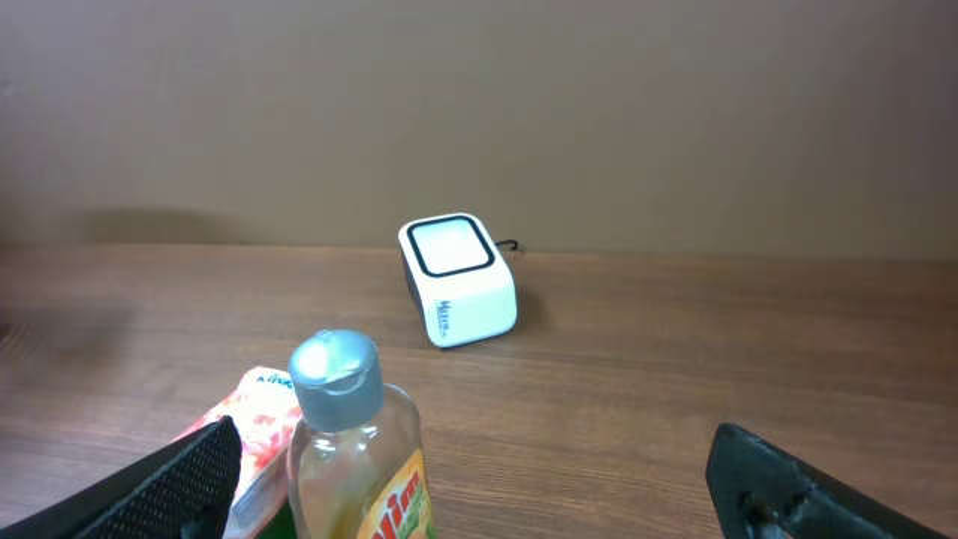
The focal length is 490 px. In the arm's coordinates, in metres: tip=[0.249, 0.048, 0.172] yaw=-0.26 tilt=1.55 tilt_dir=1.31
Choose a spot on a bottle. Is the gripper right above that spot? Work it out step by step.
Bottle: at (352, 448)
Spot straight below the gripper: below the image
Gap right in the image ≈ -0.046 m
Gap up in the image ≈ 0.058 m
Image right, in the arm's axes = (cos(yaw), sin(yaw)) = (cos(-0.26), sin(-0.26)) = (0.966, -0.257)
Image up, in the arm's axes = (-sin(yaw), cos(yaw)) = (0.257, 0.966)
Move = gap right × image right + gap up × image up = -0.046 × (0.966, -0.257) + 0.058 × (0.257, 0.966) = (-0.030, 0.068) m
Goal = tip + move = (0.249, 0.048) + (-0.030, 0.068) = (0.219, 0.116) m
Distance to move = √((-0.030)² + 0.068²) = 0.074 m
Lined up (within 0.02 m)? 0.074 ≥ 0.02, so no
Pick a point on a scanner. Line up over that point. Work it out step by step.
Scanner: at (455, 280)
Spot straight below the gripper: below the image
Gap right in the image ≈ -0.026 m
Gap up in the image ≈ 0.326 m
Image right, in the arm's axes = (cos(yaw), sin(yaw)) = (cos(-0.26), sin(-0.26)) = (0.966, -0.257)
Image up, in the arm's axes = (-sin(yaw), cos(yaw)) = (0.257, 0.966)
Move = gap right × image right + gap up × image up = -0.026 × (0.966, -0.257) + 0.326 × (0.257, 0.966) = (0.059, 0.322) m
Goal = tip + move = (0.249, 0.048) + (0.059, 0.322) = (0.308, 0.370) m
Distance to move = √(0.059² + 0.322²) = 0.327 m
Lined up before moving (within 0.02 m)? 0.327 ≥ 0.02, so no
